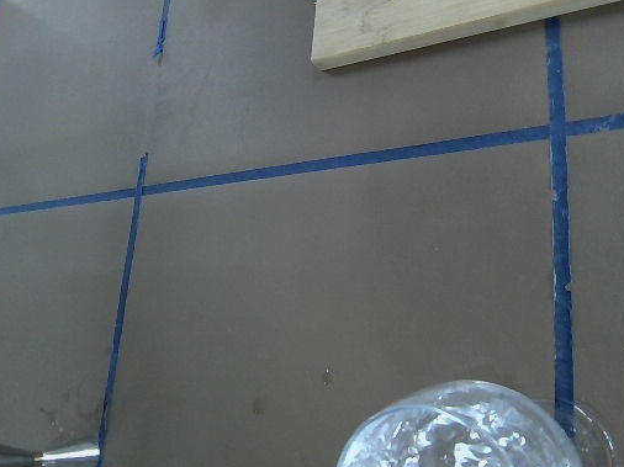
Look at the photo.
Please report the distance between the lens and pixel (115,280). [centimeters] About 57 cm
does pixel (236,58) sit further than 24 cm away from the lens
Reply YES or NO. YES
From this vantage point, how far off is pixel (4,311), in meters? About 0.67 m
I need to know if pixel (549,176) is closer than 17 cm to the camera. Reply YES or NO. NO
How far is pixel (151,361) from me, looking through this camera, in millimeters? About 522 mm
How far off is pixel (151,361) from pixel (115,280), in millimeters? About 102 mm
